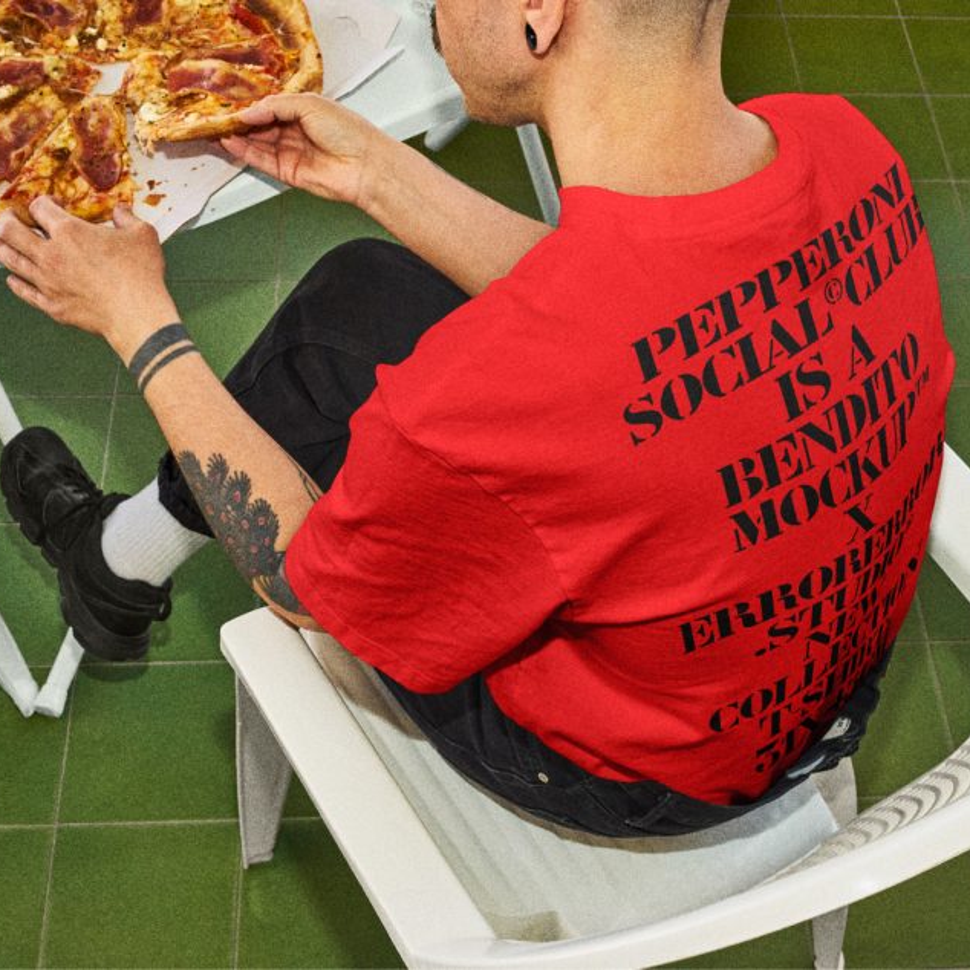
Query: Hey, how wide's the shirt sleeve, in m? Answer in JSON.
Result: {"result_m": 0.18}
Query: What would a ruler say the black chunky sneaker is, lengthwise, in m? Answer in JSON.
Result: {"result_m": 0.25}
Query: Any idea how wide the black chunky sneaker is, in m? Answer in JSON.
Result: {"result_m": 0.10}
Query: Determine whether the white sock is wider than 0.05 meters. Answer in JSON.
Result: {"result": true}
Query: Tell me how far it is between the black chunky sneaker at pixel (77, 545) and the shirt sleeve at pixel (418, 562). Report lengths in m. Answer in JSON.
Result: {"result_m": 0.66}
